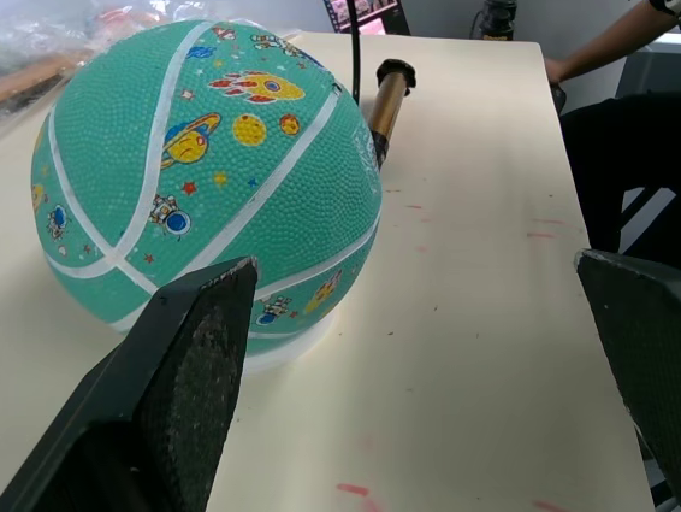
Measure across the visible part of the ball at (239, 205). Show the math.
Physical size ~ 14.6 cm
Opposite edges: (54, 104), (359, 271)
Apparent size = sqrt((359 - 54)**2 + (271 - 104)**2) = 348 px
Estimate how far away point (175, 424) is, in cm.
6.2
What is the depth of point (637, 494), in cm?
20.8
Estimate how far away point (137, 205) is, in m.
0.169
